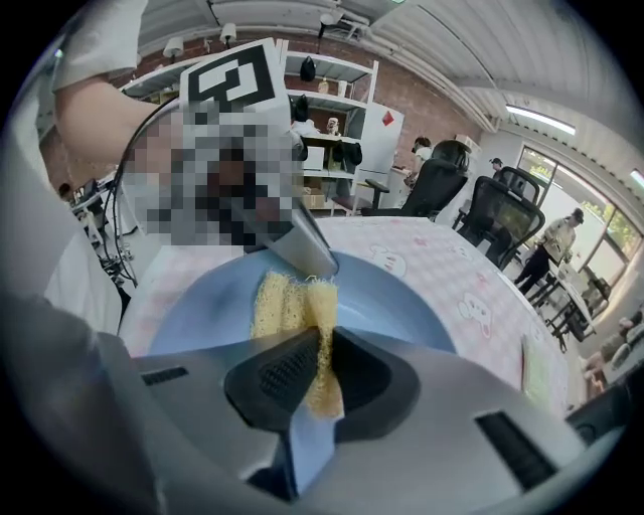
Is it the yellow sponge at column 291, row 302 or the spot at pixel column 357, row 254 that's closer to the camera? the yellow sponge at column 291, row 302
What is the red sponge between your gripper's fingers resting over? The sponge is yellow, not red; it's over a blue plate.
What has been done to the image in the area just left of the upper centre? It's been pixelated.
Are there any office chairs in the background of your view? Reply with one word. Yes
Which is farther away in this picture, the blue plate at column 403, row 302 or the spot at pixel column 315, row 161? the spot at pixel column 315, row 161
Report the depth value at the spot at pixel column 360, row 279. ~5.4 in
